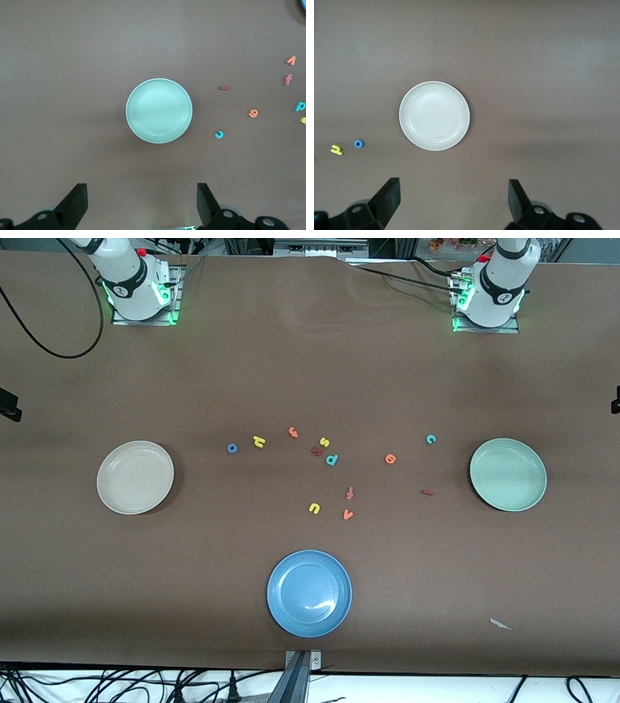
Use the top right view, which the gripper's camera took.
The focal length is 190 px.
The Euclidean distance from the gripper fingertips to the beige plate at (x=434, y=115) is 39.3 centimetres.
